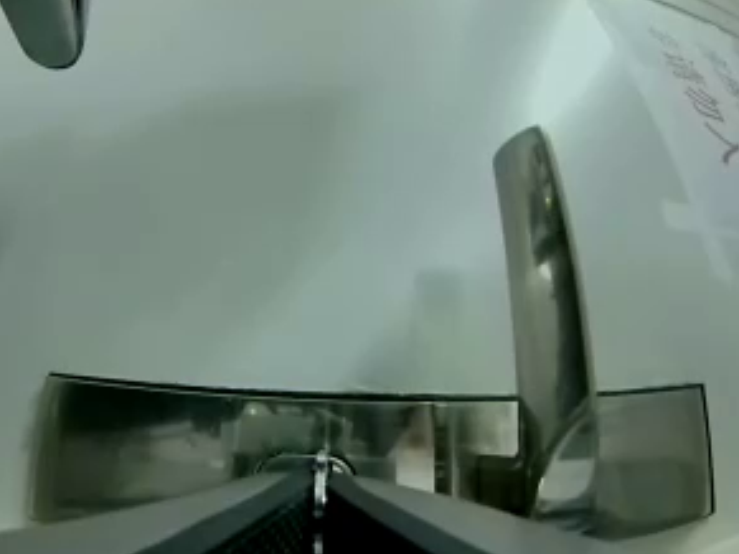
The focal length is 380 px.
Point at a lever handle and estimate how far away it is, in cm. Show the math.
Position in the image: (537, 290)
Edges: (512, 307), (581, 299)
Size in the image = sqrt((581 - 512)^2 + (307 - 299)^2) = 69 px
Actual size ≈ 2.1 cm
Depth = focal length * actual size / size in the image = 380 * 2.1 / 69 = 11.6 cm
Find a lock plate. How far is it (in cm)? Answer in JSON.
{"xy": [168, 448], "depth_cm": 14.8}
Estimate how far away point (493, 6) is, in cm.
27.5
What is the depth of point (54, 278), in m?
0.178
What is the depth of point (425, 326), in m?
0.172
